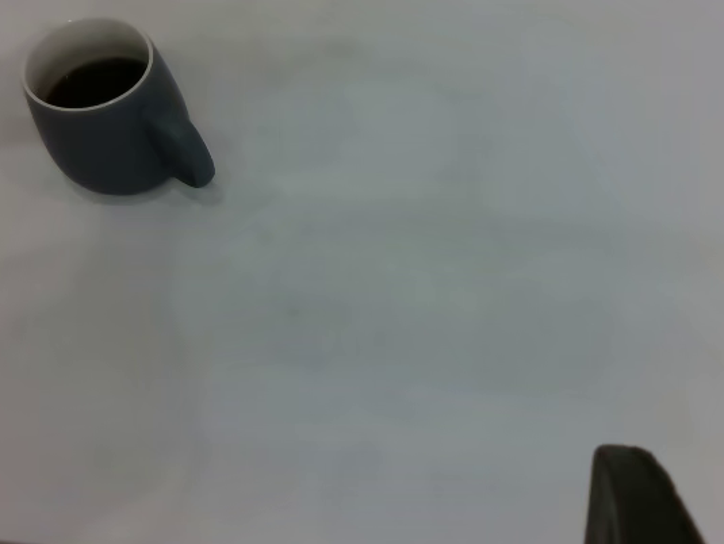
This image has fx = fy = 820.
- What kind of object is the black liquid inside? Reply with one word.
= Mug
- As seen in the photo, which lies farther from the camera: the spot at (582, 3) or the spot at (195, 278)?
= spot at (582, 3)
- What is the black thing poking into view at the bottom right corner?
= Part of your gripper
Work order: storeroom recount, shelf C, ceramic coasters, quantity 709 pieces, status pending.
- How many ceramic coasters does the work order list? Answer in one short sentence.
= The work order lists 709 pieces.
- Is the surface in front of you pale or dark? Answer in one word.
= Pale
